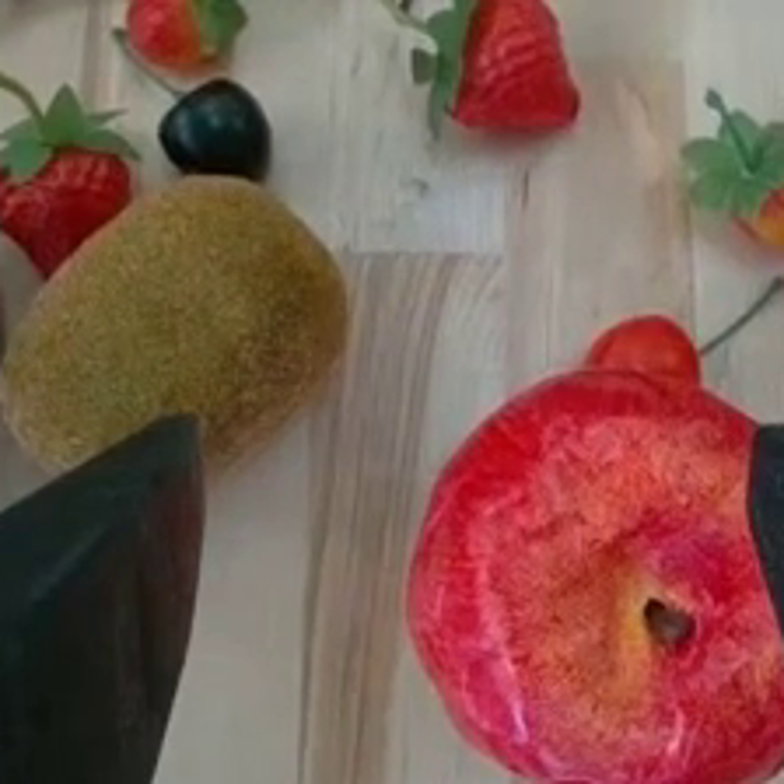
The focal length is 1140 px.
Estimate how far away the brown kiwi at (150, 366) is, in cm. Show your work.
Actual size: about 6.7 cm
Endpoints: (53, 464), (298, 219)
Apparent size = sqrt((298 - 53)^2 + (464 - 219)^2) = 346 px
Depth = focal length * actual size / apparent size = 1140 * 6.7 / 346 = 22.1 cm
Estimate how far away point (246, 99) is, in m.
0.256
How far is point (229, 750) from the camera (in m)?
0.244
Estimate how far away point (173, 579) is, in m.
0.095
